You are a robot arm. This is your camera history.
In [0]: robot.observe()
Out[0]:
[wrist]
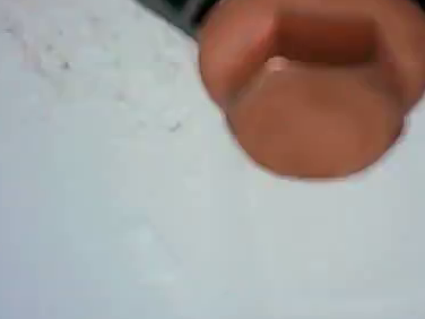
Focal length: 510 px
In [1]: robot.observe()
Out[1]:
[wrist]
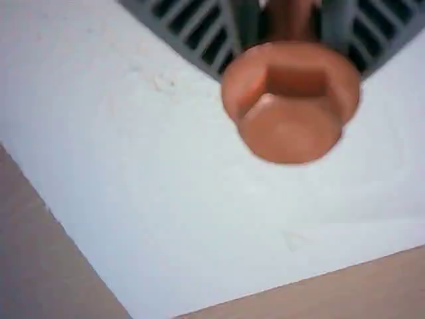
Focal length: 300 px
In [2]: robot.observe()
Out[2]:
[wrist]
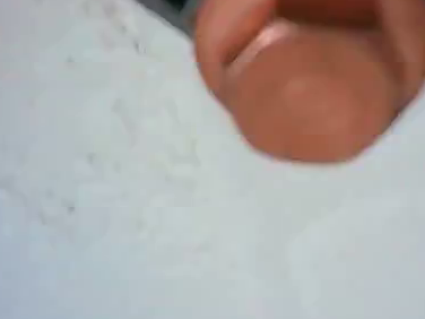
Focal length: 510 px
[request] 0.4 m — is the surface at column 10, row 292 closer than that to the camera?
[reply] Yes
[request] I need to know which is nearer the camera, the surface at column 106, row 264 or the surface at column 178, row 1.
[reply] The surface at column 178, row 1
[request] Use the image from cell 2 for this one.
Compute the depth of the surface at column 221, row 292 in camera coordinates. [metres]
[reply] ~0.25 m
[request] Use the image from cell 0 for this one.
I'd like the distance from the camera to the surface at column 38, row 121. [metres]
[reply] ~0.26 m
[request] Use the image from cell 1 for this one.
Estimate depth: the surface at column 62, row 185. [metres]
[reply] ~0.26 m
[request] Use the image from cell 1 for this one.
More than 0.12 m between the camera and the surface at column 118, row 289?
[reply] Yes
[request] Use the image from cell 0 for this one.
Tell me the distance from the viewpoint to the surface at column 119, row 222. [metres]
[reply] ~0.27 m
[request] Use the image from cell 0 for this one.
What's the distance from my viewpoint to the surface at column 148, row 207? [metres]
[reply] ~0.27 m
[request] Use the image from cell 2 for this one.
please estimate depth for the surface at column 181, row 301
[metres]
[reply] ~0.24 m
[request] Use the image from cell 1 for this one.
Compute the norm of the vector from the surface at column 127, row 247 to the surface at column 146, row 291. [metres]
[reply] ~0.04 m
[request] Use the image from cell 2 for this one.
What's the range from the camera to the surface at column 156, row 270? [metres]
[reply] ~0.24 m
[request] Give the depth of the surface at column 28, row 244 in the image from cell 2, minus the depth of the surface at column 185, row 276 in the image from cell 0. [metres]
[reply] -0.04 m
